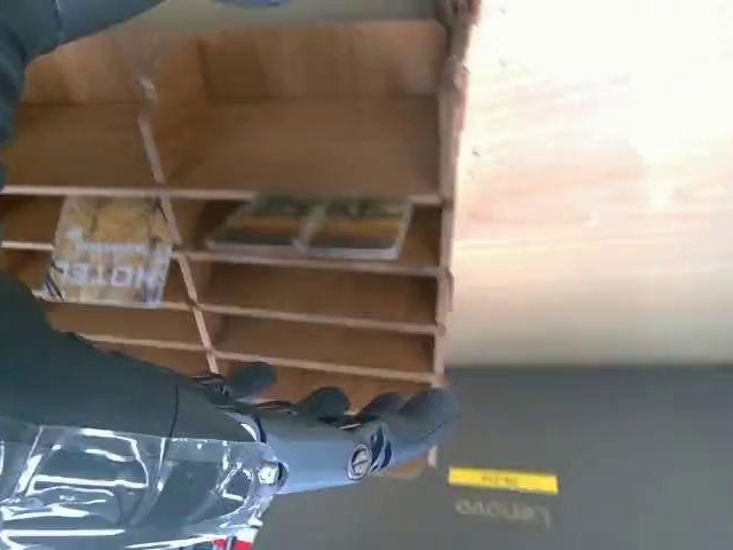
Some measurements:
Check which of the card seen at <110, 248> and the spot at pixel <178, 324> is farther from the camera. The spot at pixel <178, 324>
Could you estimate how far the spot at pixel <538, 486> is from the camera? ~33.7 cm
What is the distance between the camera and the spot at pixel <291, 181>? ~16.7 cm
